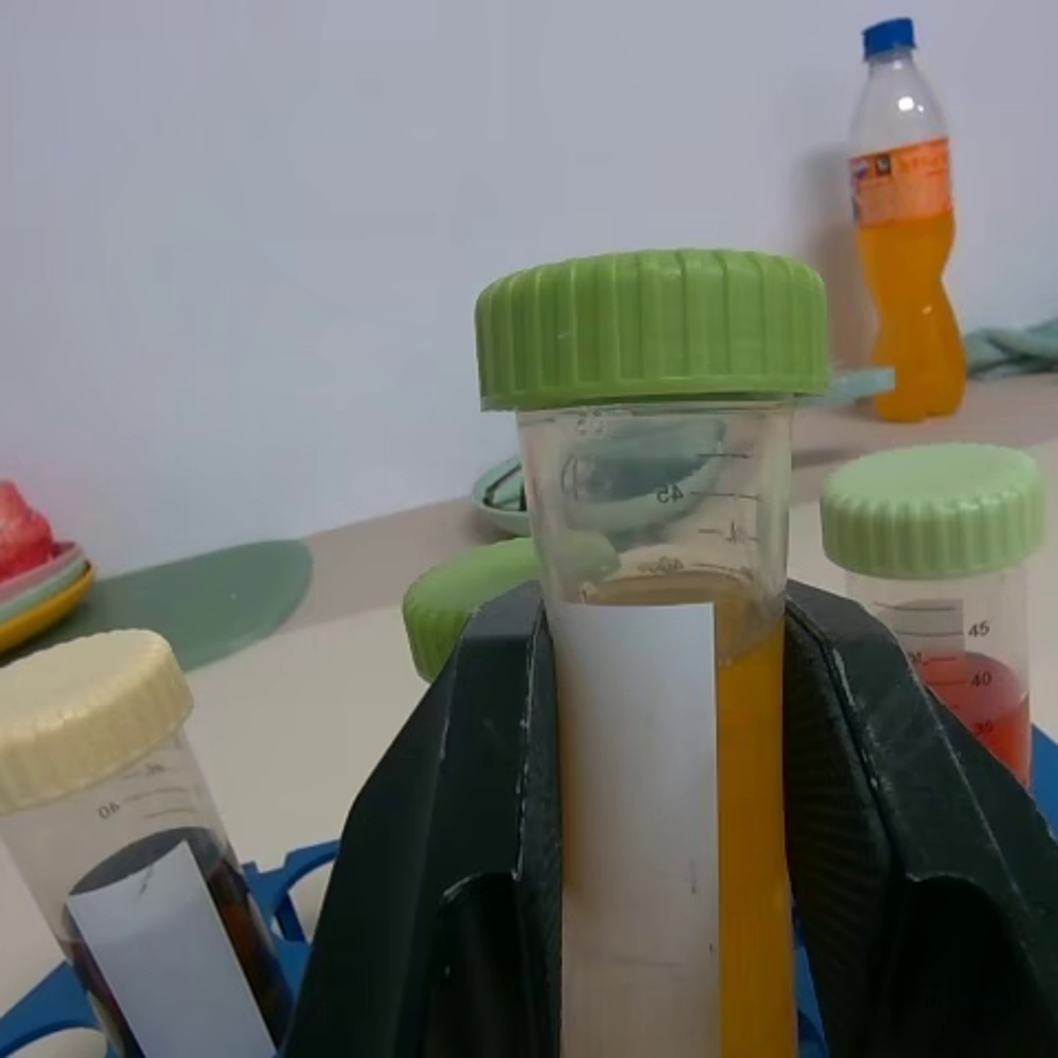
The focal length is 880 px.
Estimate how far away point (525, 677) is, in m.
0.07
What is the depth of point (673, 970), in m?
0.08
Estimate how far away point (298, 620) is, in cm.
47.7
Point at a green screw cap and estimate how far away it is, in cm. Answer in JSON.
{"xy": [688, 325], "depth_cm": 7.0}
